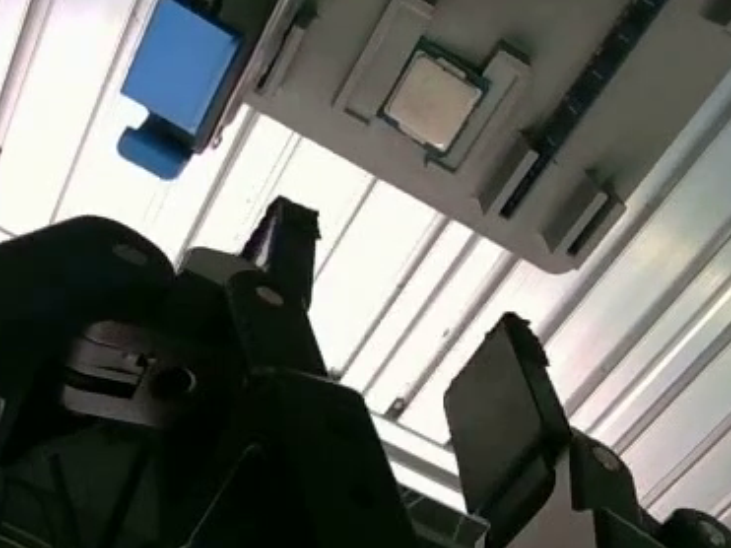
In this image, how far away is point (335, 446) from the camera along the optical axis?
3.41 inches

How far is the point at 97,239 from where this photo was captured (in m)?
0.107

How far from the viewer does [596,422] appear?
0.427 m

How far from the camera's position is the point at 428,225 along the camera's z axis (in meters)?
0.379

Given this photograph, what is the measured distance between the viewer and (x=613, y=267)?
38.5 cm

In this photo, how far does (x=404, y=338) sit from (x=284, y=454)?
32.6cm

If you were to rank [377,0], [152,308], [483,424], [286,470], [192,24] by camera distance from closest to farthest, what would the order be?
[286,470], [152,308], [483,424], [192,24], [377,0]

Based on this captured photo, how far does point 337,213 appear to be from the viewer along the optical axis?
0.377 m

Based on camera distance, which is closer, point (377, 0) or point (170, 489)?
point (170, 489)

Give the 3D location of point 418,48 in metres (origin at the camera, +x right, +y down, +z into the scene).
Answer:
(0.022, -0.093, 0.333)

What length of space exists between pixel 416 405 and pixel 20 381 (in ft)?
1.164

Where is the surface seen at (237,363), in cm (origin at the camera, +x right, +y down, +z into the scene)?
(-1.7, 1.2, 10.2)

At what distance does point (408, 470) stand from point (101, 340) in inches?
14.36

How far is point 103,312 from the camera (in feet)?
0.316

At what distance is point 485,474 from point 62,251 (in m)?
0.078

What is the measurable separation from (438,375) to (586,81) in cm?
16.7

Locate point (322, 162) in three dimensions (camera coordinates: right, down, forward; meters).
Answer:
(-0.020, -0.051, 0.366)

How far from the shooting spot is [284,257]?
0.446 feet

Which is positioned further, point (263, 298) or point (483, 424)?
point (483, 424)

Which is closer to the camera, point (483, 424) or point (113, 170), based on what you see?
point (483, 424)

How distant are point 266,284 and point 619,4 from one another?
261mm

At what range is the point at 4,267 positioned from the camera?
9.4 cm

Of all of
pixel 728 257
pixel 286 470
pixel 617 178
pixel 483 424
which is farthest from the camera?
pixel 728 257
